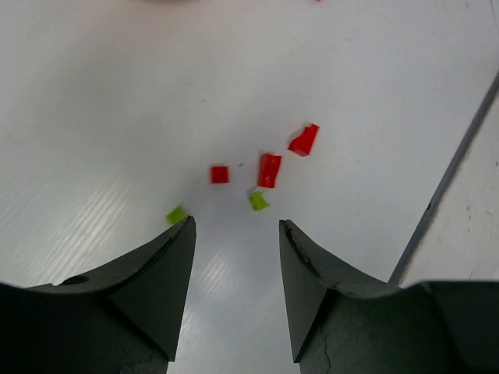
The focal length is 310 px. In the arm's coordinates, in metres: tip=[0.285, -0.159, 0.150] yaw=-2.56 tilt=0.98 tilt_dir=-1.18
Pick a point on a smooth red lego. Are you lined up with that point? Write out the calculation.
Smooth red lego: pixel (269, 161)
Spot straight below the gripper: (202, 217)
Gap right in the image ≈ 0.062 m
Gap up in the image ≈ 0.055 m
Image right, in the arm's axes = (cos(yaw), sin(yaw)) = (cos(-2.56), sin(-2.56)) = (-0.836, -0.549)
Image up, in the arm's axes = (-sin(yaw), cos(yaw)) = (0.549, -0.836)
Move = gap right × image right + gap up × image up = 0.062 × (-0.836, -0.549) + 0.055 × (0.549, -0.836) = (-0.022, -0.080) m
New position = tip + move = (0.285, -0.159) + (-0.022, -0.080) = (0.263, -0.239) m
Length of the move = √((-0.022)² + (-0.080)²) = 0.083 m
Lined up (within 0.02 m)? 0.083 ≥ 0.02, so no
